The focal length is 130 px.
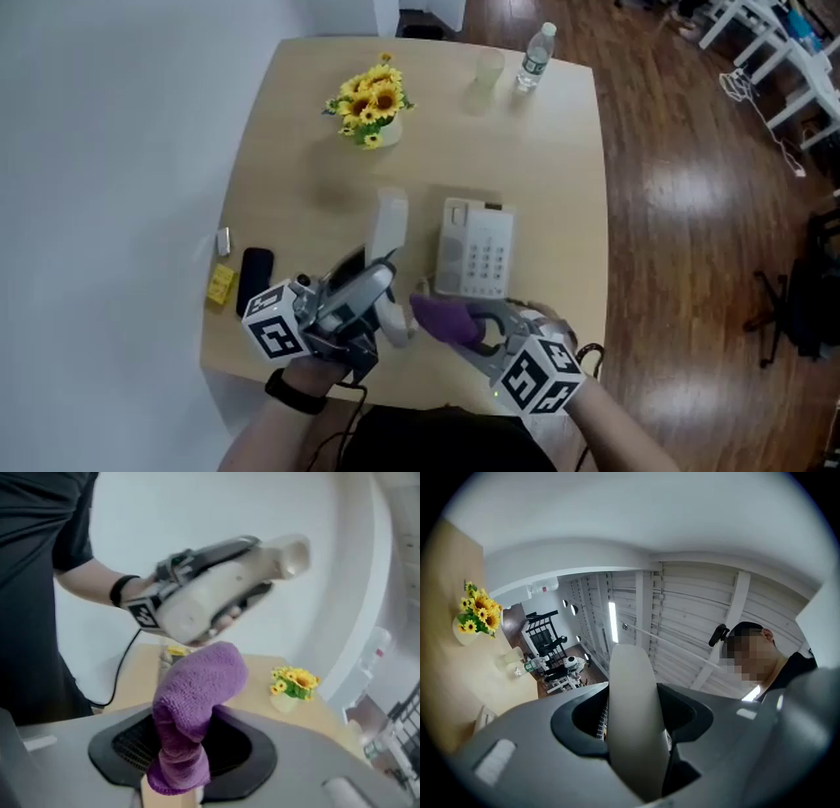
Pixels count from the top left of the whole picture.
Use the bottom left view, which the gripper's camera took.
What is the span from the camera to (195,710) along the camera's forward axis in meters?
0.072

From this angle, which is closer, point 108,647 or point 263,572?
point 263,572

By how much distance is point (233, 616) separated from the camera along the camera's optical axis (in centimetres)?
17.0

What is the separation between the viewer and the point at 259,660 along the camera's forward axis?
32.65 inches

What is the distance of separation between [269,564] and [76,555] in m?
0.373

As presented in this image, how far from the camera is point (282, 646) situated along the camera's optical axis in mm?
940

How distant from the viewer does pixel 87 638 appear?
568mm

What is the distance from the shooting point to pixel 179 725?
68 millimetres

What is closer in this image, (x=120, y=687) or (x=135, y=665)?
(x=120, y=687)

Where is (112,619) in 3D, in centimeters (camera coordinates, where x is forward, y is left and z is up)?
(56.9, 51.2, 11.1)

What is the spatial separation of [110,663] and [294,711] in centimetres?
102.6

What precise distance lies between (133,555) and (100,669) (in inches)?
29.06

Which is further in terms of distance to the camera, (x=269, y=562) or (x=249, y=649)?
(x=249, y=649)

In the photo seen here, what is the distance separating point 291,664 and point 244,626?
0.629 meters

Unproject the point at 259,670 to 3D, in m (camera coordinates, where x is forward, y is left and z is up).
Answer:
(0.719, -0.283, -0.169)

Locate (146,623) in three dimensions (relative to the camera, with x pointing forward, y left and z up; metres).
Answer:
(0.168, 0.089, 0.024)

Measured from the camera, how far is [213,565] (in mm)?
145

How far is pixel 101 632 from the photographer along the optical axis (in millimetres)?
579

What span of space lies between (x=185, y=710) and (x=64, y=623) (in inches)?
37.52

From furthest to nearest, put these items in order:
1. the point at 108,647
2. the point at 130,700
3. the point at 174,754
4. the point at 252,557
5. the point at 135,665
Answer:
1. the point at 108,647
2. the point at 135,665
3. the point at 130,700
4. the point at 252,557
5. the point at 174,754

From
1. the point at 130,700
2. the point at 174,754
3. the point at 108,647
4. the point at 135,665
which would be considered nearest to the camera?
the point at 174,754

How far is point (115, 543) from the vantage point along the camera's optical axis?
445 millimetres

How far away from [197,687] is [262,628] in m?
0.833
